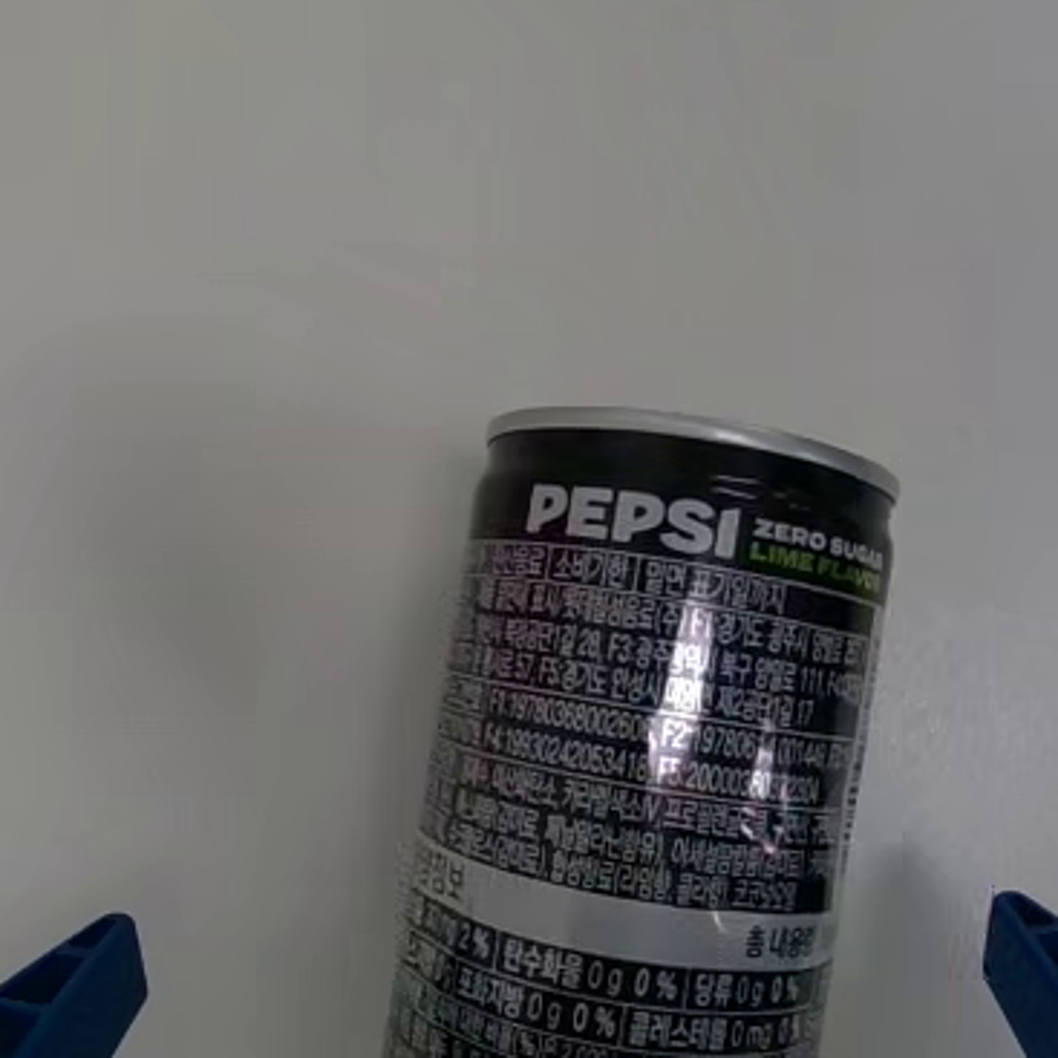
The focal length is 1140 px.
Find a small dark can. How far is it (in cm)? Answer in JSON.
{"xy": [635, 903], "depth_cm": 11.9}
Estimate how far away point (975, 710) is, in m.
0.162
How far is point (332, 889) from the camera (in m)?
0.167
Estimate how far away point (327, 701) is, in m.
0.169
